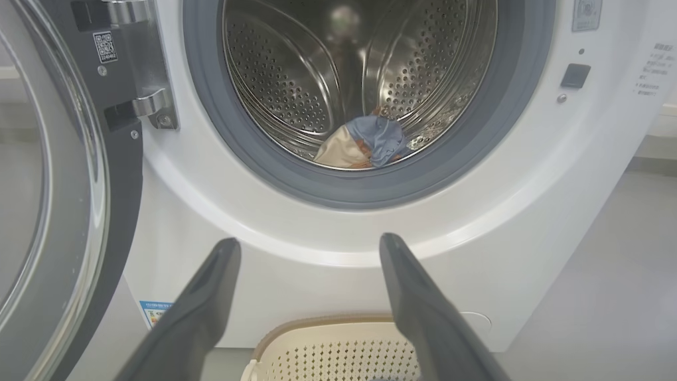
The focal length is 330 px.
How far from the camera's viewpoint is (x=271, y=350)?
40.6 cm

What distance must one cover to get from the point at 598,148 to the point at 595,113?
1.49 inches

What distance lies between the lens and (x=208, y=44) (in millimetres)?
292

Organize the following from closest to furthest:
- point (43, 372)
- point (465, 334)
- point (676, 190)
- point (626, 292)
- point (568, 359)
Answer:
1. point (465, 334)
2. point (43, 372)
3. point (568, 359)
4. point (626, 292)
5. point (676, 190)

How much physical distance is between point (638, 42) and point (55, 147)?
1.480 ft

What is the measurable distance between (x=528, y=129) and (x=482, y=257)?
161mm

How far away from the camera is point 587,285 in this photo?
742mm

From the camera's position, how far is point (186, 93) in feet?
1.024

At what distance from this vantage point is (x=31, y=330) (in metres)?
0.164

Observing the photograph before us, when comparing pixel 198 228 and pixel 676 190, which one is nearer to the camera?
pixel 198 228

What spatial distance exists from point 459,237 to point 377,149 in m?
0.151

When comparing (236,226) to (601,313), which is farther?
(601,313)

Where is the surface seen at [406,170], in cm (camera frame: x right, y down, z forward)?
(8.0, -2.3, 39.7)

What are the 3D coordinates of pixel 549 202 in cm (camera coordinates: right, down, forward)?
(23.7, 1.4, 37.8)

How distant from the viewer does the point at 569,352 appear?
1.913 feet

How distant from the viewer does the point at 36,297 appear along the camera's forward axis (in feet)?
0.574

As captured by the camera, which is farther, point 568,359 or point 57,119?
point 568,359

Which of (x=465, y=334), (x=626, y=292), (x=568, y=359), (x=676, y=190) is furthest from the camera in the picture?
(x=676, y=190)

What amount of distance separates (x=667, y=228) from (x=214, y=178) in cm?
127.6

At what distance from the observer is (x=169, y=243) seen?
1.240 feet

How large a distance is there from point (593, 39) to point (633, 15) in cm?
3.2

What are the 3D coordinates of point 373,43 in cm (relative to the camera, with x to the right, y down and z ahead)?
(6.5, -27.8, 64.0)

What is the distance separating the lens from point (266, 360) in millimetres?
395
